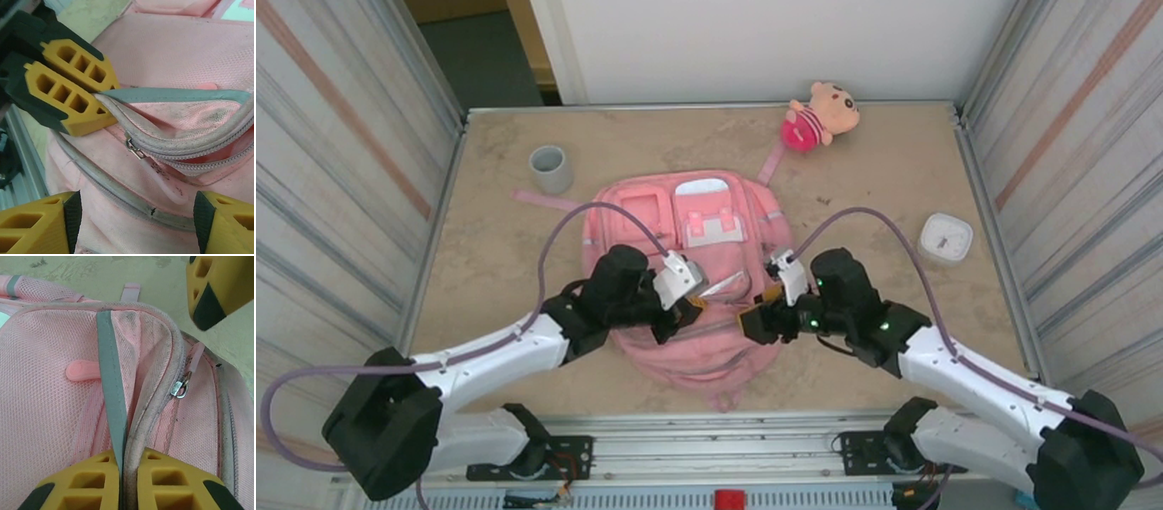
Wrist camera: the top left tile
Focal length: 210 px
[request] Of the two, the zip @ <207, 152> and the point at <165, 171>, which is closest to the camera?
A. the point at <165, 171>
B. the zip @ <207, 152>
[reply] B
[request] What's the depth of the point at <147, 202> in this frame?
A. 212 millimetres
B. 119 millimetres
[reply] B
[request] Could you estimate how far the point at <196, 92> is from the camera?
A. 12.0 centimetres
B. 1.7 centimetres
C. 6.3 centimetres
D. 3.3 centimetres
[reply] A
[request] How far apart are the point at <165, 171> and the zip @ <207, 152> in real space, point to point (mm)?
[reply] 31 millimetres
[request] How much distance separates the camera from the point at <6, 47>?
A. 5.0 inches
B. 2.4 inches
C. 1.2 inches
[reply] A
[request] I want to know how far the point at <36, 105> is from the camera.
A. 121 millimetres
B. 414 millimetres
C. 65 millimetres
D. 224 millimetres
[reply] A
